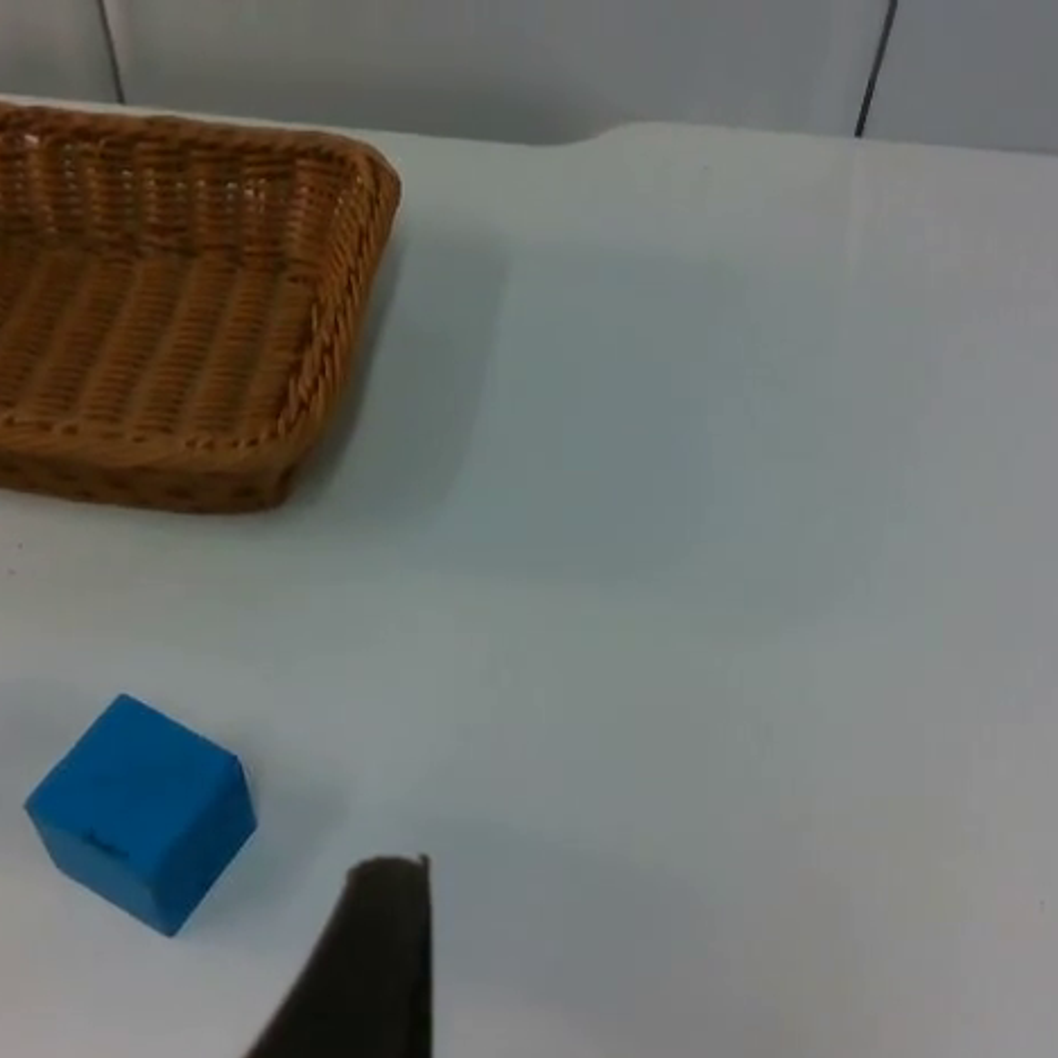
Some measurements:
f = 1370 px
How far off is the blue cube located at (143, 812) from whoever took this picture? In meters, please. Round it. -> 0.43
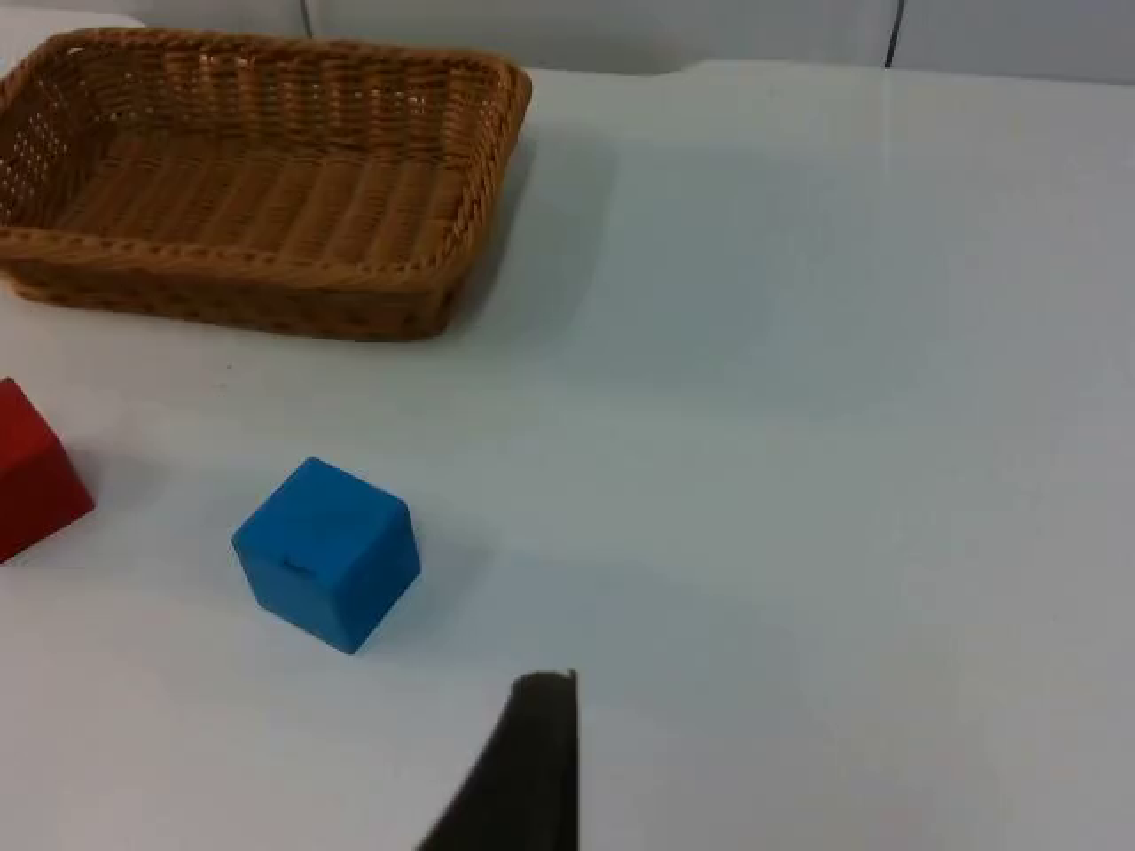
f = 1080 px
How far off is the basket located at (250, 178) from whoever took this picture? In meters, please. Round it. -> 0.63
